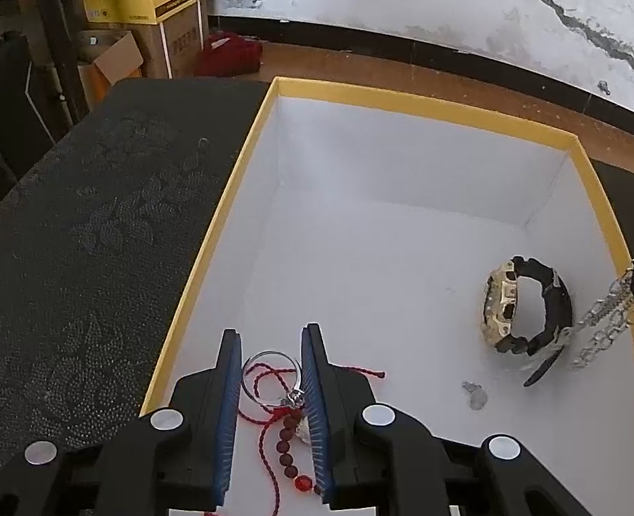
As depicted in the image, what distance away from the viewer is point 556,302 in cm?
25.6

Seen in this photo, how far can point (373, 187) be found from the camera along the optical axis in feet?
1.120

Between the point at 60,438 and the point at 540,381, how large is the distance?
0.331 metres

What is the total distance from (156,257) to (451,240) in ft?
0.786

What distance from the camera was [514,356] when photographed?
0.272 m

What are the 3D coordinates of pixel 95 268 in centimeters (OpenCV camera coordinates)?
(-17.3, 1.0, 29.0)

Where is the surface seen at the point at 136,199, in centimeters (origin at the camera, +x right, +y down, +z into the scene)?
(-16.1, -5.2, 33.8)

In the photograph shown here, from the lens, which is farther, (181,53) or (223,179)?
(181,53)

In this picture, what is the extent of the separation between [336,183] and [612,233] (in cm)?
22.4

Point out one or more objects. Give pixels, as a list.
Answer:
- silver ring (265, 379)
- red beaded cord bracelet (283, 446)

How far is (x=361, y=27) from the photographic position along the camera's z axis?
1397 mm

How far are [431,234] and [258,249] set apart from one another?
0.468 ft

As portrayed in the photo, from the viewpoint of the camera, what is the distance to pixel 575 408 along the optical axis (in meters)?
0.221

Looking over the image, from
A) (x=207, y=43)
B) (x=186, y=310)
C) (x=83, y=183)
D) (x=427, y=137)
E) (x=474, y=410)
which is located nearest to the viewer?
(x=186, y=310)

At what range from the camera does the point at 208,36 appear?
131.7cm

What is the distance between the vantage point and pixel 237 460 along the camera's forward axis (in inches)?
8.53

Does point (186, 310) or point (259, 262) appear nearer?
point (186, 310)

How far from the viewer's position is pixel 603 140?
51.88 inches
